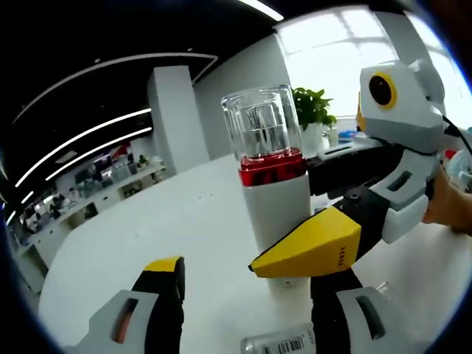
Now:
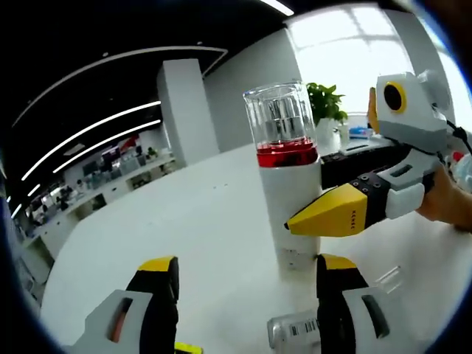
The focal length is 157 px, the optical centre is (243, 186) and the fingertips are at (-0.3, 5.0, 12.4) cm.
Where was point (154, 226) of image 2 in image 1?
[142, 236]
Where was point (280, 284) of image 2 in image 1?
[270, 299]
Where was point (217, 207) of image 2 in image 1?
[203, 217]
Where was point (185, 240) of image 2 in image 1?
[174, 249]
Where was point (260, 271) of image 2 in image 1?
[246, 283]
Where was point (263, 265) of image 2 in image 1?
[249, 278]
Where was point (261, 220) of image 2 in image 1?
[246, 231]
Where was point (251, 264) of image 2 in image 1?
[236, 277]
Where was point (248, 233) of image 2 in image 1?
[233, 245]
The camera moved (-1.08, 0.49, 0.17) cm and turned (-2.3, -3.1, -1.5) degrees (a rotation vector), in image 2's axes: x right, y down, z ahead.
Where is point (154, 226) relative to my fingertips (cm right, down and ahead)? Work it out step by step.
Same point in image 1: (142, 236)
Lens distortion: too large to triangulate
Depth ≈ 29.7 cm
Right of the camera ≈ -19.6 cm
Down from the camera ≈ 8.8 cm
Offset = (right, down, depth) − fingertips = (-19.6, 8.8, 29.7) − (-0.3, 5.0, 12.4) = (-19.3, 3.8, 17.3) cm
Would closing now pinch that exact spot? no
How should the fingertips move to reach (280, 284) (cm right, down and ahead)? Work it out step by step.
Same point in image 1: (270, 299)
Lens distortion: too large to triangulate
Depth ≈ 13.0 cm
Right of the camera ≈ 3.6 cm
Down from the camera ≈ 9.7 cm
Offset = (right, down, depth) − fingertips = (3.6, 9.7, 13.0) − (-0.3, 5.0, 12.4) = (3.9, 4.7, 0.6) cm
Would closing now pinch that exact spot? no
